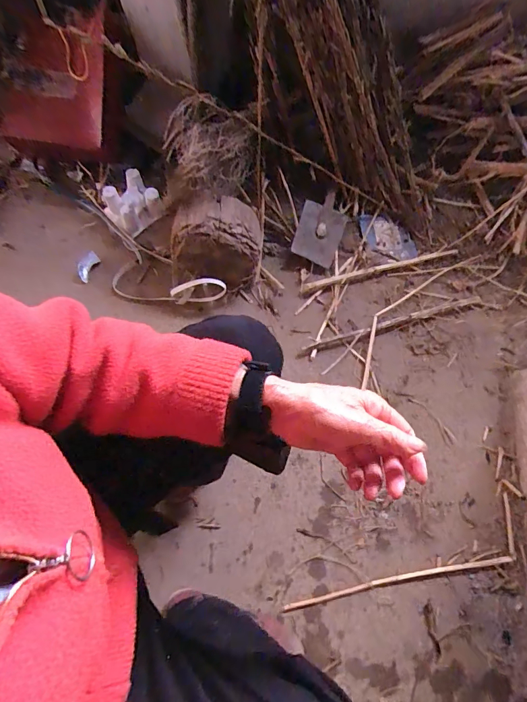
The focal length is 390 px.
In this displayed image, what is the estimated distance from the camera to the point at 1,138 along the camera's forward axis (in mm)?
1008

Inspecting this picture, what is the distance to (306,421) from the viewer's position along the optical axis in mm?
317

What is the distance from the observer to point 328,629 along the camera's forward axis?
66.2 centimetres

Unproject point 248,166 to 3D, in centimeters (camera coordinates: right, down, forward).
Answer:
(-3.2, -39.0, 82.2)

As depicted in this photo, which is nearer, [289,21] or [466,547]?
[466,547]

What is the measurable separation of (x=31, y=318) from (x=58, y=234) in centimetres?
78.0

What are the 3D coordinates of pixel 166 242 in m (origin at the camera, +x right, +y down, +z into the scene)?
(-0.228, -0.257, 0.917)

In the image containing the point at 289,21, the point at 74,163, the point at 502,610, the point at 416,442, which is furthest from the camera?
the point at 74,163

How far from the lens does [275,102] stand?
85.7cm

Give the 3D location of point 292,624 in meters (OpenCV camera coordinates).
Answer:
(0.049, 0.469, 0.667)

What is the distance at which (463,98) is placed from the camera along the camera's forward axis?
997 mm

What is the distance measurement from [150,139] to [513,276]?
0.951 m

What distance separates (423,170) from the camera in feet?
3.163

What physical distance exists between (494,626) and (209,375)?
721mm

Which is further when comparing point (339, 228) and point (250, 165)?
point (339, 228)

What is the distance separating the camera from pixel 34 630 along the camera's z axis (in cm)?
19.5

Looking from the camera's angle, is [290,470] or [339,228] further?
[339,228]

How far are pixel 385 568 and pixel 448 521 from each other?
0.148 metres

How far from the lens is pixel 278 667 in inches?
15.75

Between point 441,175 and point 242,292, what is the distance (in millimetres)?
569

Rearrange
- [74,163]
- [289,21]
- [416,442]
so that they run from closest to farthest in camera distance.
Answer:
[416,442]
[289,21]
[74,163]

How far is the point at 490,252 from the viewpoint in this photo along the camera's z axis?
36.03 inches

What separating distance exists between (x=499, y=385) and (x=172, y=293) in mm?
727
